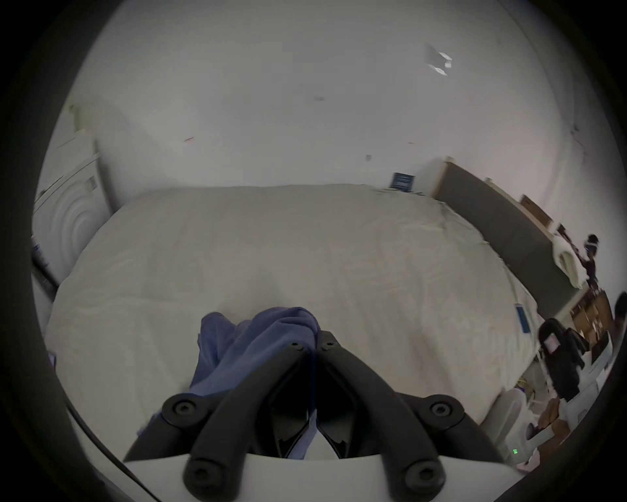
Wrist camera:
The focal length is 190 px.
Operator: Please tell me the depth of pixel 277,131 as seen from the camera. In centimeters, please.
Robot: 77.8
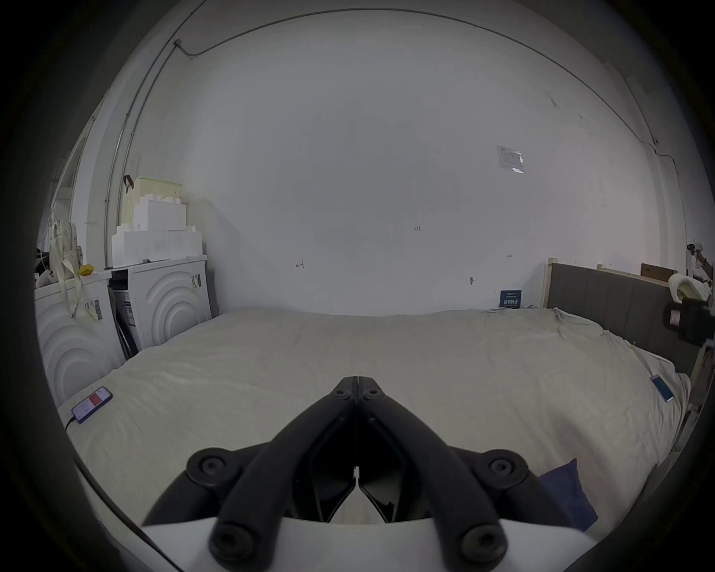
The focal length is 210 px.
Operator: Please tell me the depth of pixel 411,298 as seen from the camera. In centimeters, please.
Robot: 114.9
